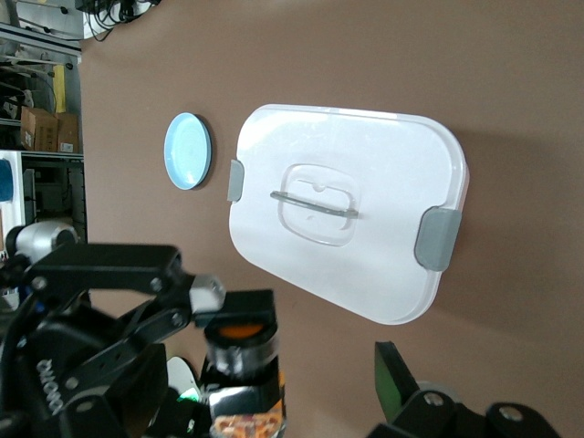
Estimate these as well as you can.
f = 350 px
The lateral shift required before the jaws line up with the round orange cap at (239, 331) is three centimetres to the left.
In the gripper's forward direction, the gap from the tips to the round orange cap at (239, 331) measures eight centimetres.
